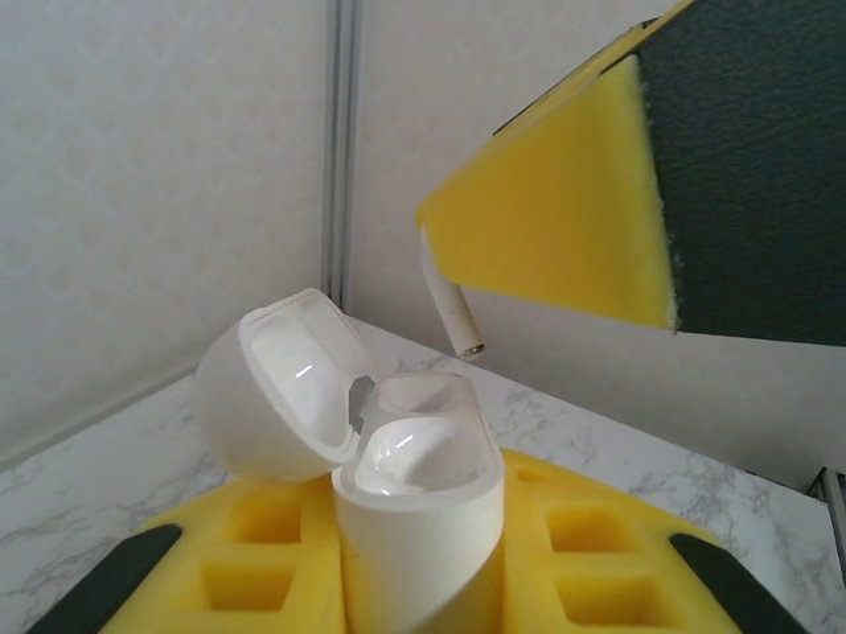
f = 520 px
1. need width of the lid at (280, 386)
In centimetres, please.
2.3 centimetres
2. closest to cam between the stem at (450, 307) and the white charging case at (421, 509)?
the white charging case
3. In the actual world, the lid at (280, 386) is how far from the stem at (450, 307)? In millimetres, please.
41 millimetres
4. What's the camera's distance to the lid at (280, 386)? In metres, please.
0.069 metres
